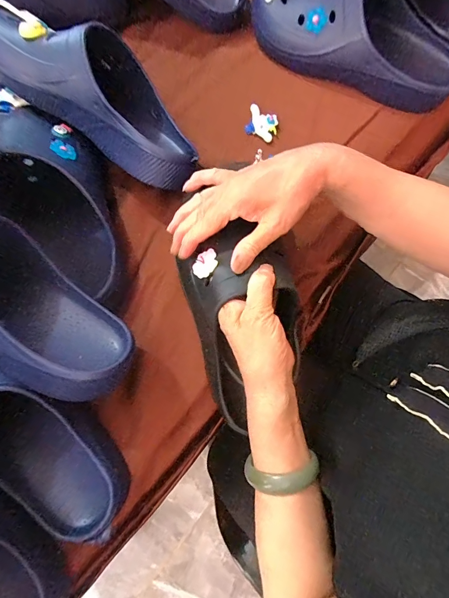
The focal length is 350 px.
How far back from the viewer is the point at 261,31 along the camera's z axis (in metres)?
0.473

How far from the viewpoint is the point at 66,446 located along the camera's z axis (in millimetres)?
359

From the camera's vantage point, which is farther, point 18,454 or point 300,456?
point 18,454

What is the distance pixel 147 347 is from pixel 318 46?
0.427m

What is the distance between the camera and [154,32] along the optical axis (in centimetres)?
53.4

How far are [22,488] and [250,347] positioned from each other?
0.259 meters

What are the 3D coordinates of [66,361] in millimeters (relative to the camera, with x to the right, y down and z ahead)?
(-144, 58, 326)

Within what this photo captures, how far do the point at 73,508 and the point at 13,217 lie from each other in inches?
11.50

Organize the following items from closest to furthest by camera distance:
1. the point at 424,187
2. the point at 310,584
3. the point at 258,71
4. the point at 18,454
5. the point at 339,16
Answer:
the point at 310,584 < the point at 424,187 < the point at 18,454 < the point at 339,16 < the point at 258,71

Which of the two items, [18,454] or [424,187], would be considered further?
[18,454]

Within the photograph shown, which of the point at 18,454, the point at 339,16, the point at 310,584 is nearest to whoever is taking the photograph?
the point at 310,584

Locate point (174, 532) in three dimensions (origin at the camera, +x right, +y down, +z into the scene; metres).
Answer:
(-0.125, 0.595, 0.867)

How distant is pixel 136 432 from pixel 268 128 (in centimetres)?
40.0

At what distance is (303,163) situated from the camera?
0.287m

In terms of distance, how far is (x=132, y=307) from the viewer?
408 mm

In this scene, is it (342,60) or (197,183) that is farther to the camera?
(342,60)

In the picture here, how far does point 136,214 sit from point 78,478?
0.986 ft

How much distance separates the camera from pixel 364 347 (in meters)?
0.415

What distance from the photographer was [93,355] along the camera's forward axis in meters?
0.329

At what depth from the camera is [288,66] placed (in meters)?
0.477

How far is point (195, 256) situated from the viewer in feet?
1.126

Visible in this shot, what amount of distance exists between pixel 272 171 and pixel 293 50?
10.76 inches

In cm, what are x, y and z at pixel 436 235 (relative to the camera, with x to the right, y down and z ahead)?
(19.7, -5.8, 31.0)
